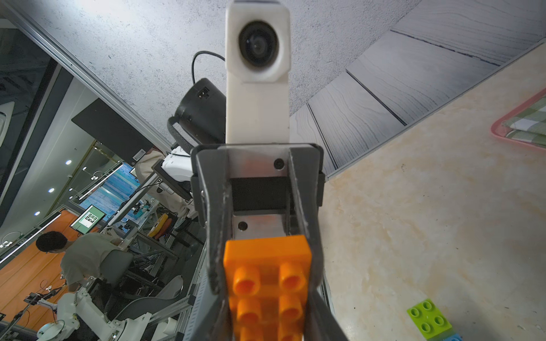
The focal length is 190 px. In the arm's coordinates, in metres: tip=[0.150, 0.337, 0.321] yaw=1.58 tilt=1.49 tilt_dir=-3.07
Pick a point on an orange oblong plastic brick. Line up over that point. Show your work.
Orange oblong plastic brick: pixel (268, 264)
Spot straight below the gripper: below the picture
Gap right in the picture ≈ 0.022 m
Gap up in the picture ≈ -0.012 m (measured parallel to the ground, though from here the point appears above the landing spot)
Picture right, in the arm's axes = (cos(yaw), sin(yaw)) = (cos(1.58), sin(1.58)) = (-0.009, 1.000)
Picture up, in the arm's axes = (-sin(yaw), cos(yaw)) = (-1.000, -0.009)
Move = gap right × picture right + gap up × picture up = 0.022 × (-0.009, 1.000) + (-0.012) × (-1.000, -0.009) = (0.012, 0.022) m
Target = tip + move = (0.150, 0.337) + (0.012, 0.022) = (0.162, 0.359) m
Distance to move = √(0.012² + 0.022²) = 0.025 m
Lined up before the move (within 0.02 m)? 0.025 ≥ 0.02, so no
